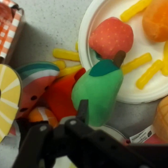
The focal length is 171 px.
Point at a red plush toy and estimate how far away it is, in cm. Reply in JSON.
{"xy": [111, 38], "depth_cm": 19.8}
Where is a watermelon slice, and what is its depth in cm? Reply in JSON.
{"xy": [36, 82], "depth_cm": 20.0}
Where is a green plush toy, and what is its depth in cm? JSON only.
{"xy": [99, 86], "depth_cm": 18.6}
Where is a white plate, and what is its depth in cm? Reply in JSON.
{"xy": [137, 99], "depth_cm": 26.2}
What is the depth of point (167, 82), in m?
0.263
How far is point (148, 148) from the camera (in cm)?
9.4
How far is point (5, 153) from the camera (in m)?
0.294
